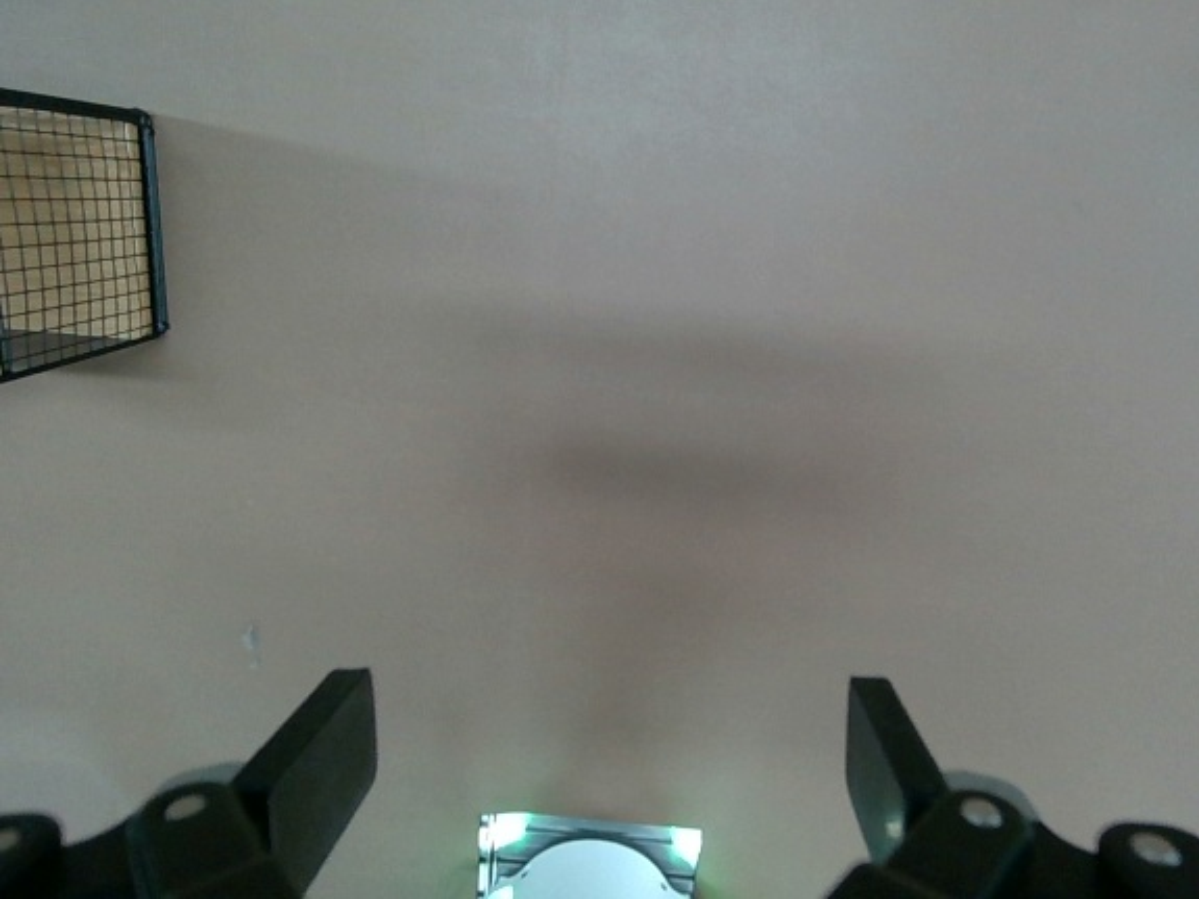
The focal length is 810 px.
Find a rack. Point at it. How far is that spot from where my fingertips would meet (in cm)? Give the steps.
Where the fingertips would meet: at (619, 695), depth: about 16.4 cm
Rack: at (84, 232), depth: about 50.8 cm
Ahead = object depth - fingertip depth = 50.8 - 16.4 = 34.4 cm
Right of the fingertips: about -36.3 cm
Down from the fingertips: about -16.7 cm
Total distance = sqrt(ahead^2 + right^2 + down^2) = sqrt(34.4^2 + (-36.3)^2 + (-16.7)^2) = 52.7 cm
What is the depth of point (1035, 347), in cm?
59.5
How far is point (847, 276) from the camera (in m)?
0.58
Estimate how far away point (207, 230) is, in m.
0.57
